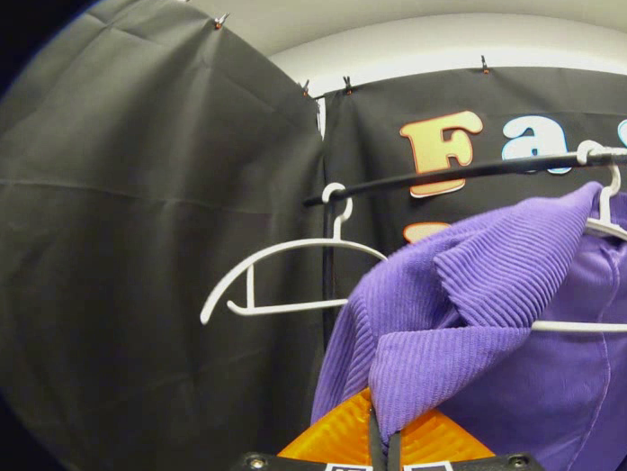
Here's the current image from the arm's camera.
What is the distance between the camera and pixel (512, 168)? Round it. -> 22 cm
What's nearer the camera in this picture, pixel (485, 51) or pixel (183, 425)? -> pixel (183, 425)
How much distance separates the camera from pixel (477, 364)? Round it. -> 9 cm
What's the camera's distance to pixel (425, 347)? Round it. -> 10 cm
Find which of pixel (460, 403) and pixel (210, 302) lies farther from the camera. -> pixel (210, 302)
